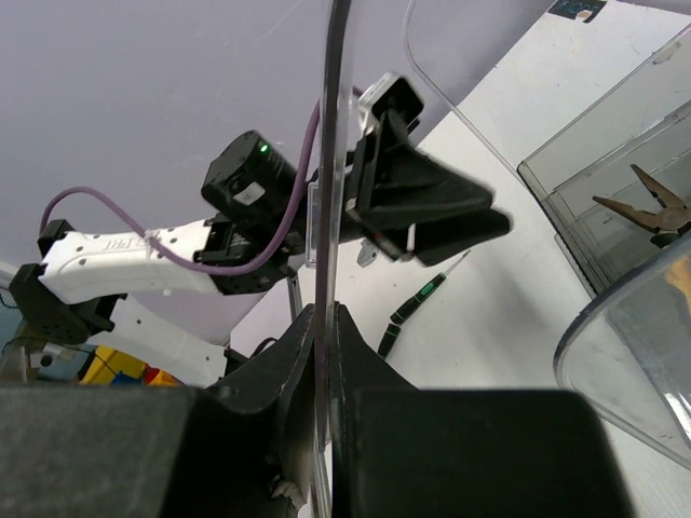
What depth does the camera see pixel [180, 38] at in mm? Roughly is fine.
=> 652
For this image, determine the depth of pixel [410, 381]. I need it in mm. Roughly is fine.
=> 550
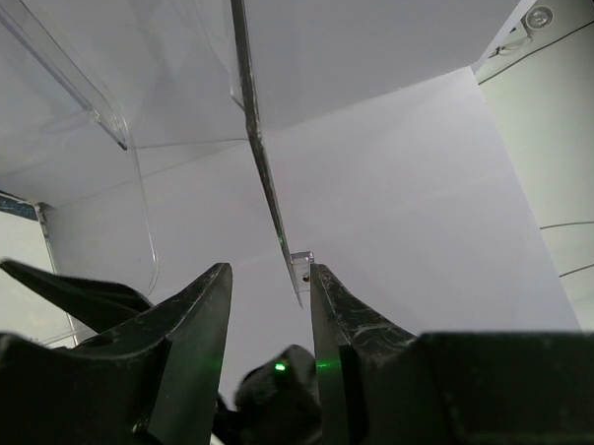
What depth does the camera see pixel [157, 324] at in mm? Roughly is fine.
=> 85
For this image, determine the depth of pixel [287, 56]. I need it in mm. Roughly is fine.
=> 599
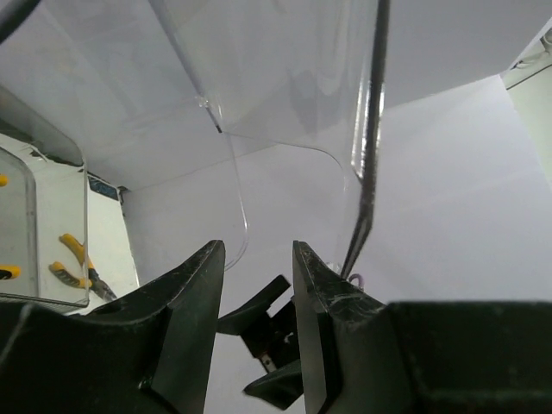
What depth does the camera see pixel [452, 90] at in mm? Roughly is fine.
=> 809
For this image, determine the depth of pixel [139, 197]. I need it in mm. Roughly is fine.
=> 861
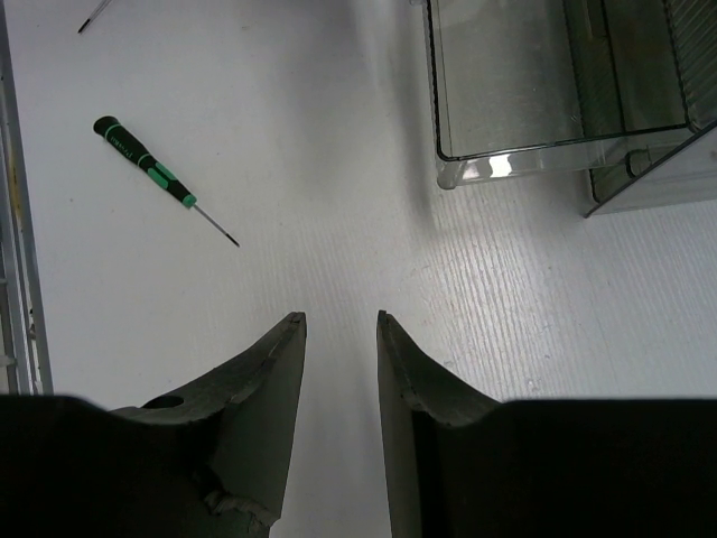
What depth does the camera see pixel [78, 278] at in mm? Roughly is fine.
=> 334
For this image, determine the depth of pixel [322, 149]. I need it in mm. Roughly is fine.
=> 320
